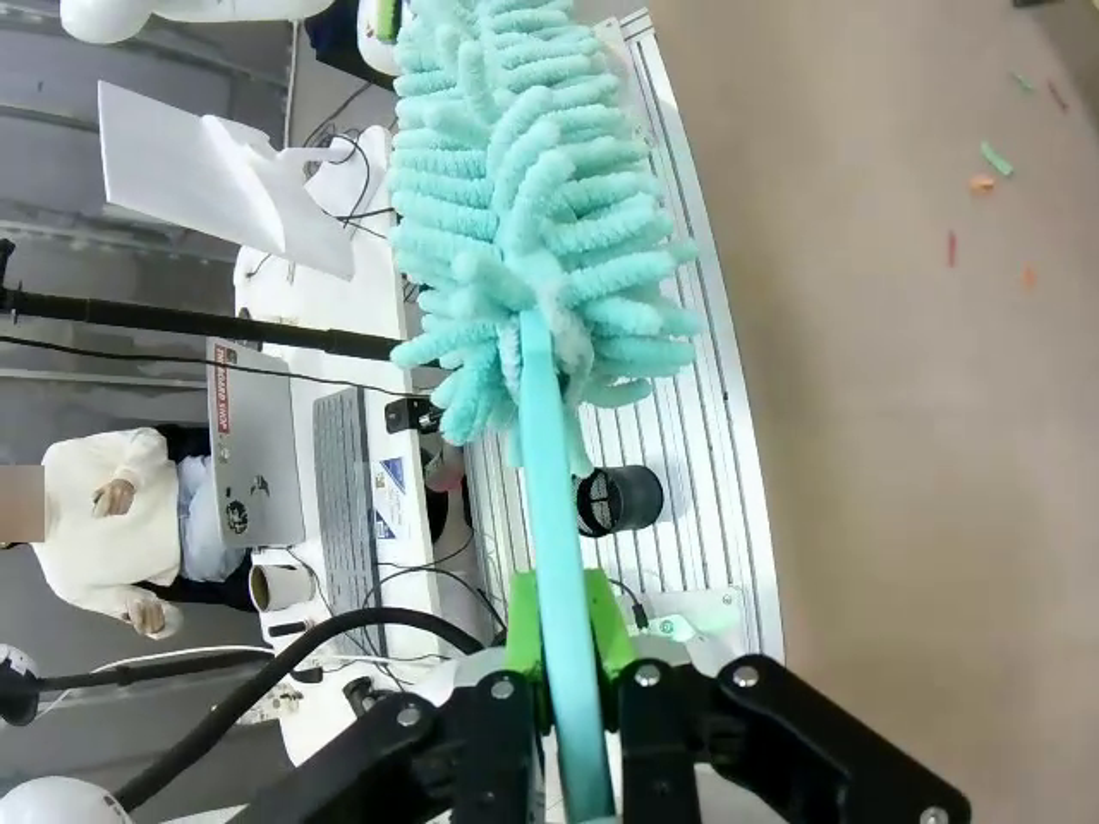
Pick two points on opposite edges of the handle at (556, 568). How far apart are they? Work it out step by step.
Real span ≈ 1.0 cm
Edge pixels: (536, 571), (582, 565)
Apparent span = √((582 - 536)² + (571 - 565)²) = 46 px
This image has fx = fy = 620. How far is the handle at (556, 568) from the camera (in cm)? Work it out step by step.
Distance from the camera = focal length × real span / apparent span = 620 × 1.0 / 46 = 13.5 cm
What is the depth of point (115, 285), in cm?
223.7
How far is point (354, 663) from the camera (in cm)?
93.1
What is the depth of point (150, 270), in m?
2.394
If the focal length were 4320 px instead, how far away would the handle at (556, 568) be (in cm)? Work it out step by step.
Distance from the camera = focal length × real span / apparent span = 4320 × 1.0 / 46 = 93.9 cm
